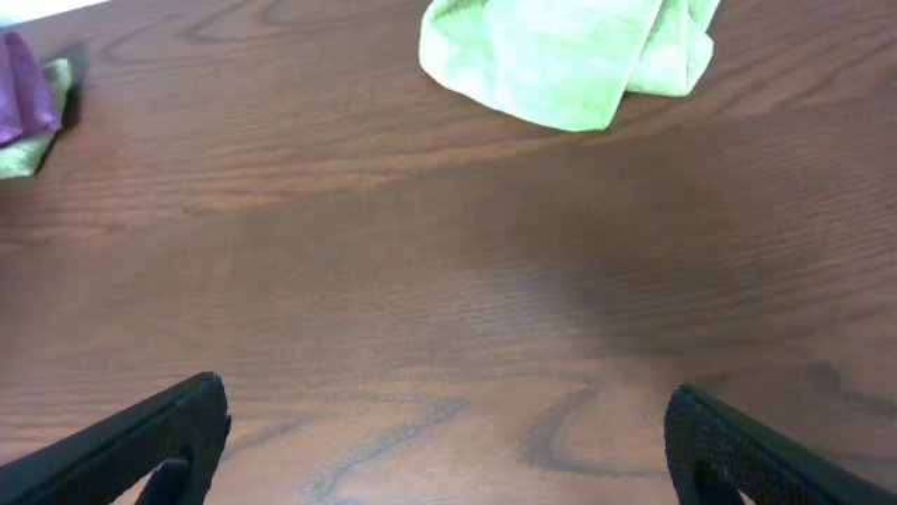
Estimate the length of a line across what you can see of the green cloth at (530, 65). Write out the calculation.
True size ≈ 22.5 cm
Edges: (422, 65), (707, 65)
Size in pixels = 707 − 422 = 285 px
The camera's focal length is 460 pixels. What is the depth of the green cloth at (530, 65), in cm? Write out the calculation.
Depth = focal length × true size / size in pixels = 460 × 22.5 / 285 = 36.3 cm
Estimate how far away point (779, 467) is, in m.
0.065
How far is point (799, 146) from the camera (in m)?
0.316
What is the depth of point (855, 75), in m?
0.329
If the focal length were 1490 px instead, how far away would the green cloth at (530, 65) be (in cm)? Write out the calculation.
Depth = focal length × true size / size in pixels = 1490 × 22.5 / 285 = 117.6 cm
